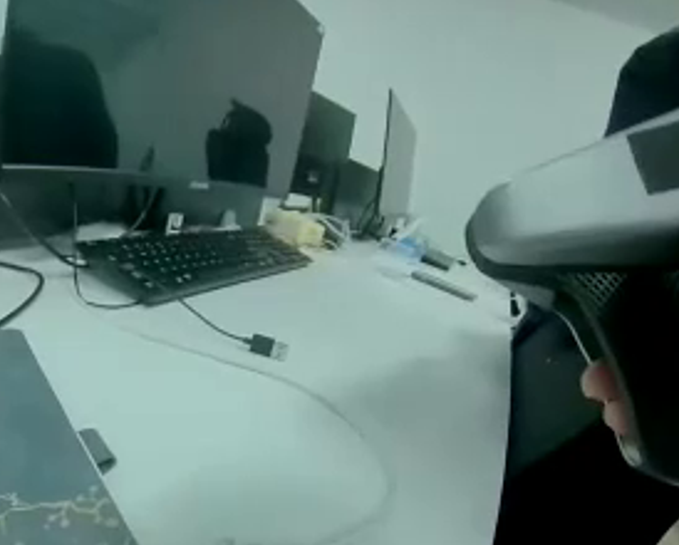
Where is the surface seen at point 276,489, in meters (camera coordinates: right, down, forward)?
(-0.024, 0.104, 0.165)

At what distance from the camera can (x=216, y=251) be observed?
53.0cm

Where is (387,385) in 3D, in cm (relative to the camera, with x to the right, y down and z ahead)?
(4.5, 9.4, 33.4)

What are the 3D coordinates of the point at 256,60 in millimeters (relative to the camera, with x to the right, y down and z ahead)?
(-107, -350, 617)

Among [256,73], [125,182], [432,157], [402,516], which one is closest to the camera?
[402,516]

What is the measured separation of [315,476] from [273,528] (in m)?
0.047

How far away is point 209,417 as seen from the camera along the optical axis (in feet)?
0.660

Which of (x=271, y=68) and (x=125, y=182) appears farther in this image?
(x=271, y=68)

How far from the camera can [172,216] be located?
552 millimetres

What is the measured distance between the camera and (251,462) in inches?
7.00

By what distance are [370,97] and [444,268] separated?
2043mm

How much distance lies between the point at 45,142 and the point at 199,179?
0.869 ft

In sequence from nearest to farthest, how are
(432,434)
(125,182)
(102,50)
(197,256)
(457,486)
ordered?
(457,486), (432,434), (102,50), (125,182), (197,256)

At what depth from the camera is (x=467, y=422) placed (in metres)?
0.320

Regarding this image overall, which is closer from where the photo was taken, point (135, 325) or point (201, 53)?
point (135, 325)

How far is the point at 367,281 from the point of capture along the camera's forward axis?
76.8 centimetres

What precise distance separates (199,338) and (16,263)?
0.274 m

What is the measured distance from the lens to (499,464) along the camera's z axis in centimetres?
27.2

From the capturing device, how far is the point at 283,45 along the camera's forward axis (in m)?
0.681

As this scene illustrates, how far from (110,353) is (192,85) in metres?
0.410

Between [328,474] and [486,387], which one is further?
[486,387]

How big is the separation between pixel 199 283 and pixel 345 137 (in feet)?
4.638

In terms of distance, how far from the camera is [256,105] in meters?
0.654
